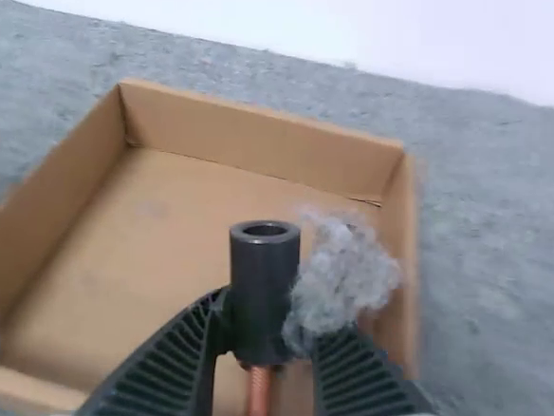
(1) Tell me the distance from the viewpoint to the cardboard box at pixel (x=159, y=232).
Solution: 0.243 meters from the camera.
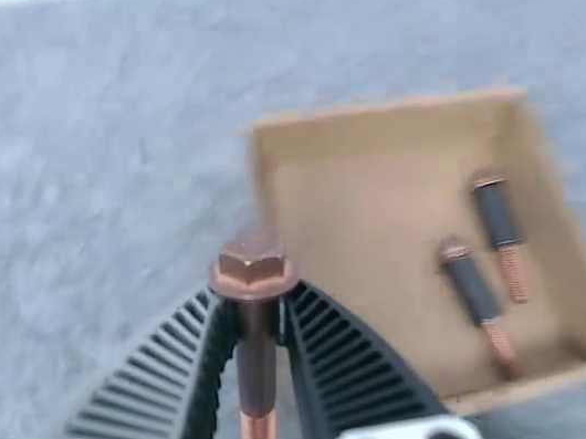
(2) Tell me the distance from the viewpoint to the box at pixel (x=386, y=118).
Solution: 0.263 meters from the camera.
